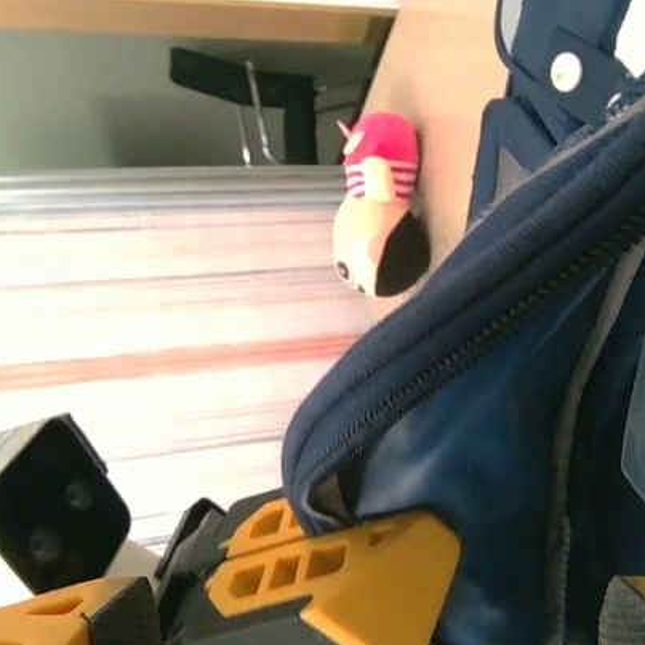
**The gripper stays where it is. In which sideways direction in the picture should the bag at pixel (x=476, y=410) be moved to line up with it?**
left

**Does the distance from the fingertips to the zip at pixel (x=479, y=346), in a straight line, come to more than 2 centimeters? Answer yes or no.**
yes

